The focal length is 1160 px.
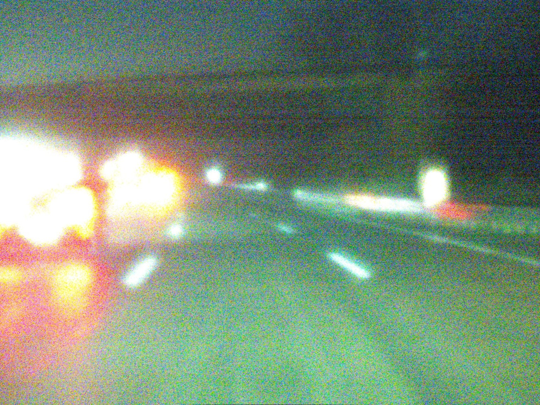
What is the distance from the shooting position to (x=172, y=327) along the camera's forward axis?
1243 centimetres

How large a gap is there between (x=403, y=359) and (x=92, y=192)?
12.0m

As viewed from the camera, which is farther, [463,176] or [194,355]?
[463,176]

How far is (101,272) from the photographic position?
2113 centimetres

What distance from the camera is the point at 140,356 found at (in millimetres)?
10426

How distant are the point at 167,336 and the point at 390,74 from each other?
49.8m

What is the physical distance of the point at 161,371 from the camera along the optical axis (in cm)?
957

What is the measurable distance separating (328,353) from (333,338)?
0.68m

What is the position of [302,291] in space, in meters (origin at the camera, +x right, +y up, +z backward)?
(0.46, -1.26, -16.38)

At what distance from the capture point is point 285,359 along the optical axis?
10223mm

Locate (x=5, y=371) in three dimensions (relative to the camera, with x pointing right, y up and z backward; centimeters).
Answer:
(-215, -137, -943)

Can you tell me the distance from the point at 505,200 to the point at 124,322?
113ft

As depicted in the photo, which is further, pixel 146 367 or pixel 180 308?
pixel 180 308

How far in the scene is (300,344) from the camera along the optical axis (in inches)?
438

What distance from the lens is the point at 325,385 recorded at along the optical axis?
883 cm

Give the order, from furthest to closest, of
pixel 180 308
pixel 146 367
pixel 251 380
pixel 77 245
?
pixel 77 245 > pixel 180 308 > pixel 146 367 > pixel 251 380

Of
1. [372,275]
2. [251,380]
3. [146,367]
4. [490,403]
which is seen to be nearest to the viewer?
[490,403]

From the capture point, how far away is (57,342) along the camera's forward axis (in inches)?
438

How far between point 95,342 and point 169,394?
120 inches

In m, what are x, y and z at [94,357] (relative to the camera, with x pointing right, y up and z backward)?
(-1.56, -1.36, -10.26)

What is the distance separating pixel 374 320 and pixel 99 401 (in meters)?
5.61

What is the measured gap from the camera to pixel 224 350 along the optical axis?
1091 centimetres

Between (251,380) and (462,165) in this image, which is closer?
(251,380)
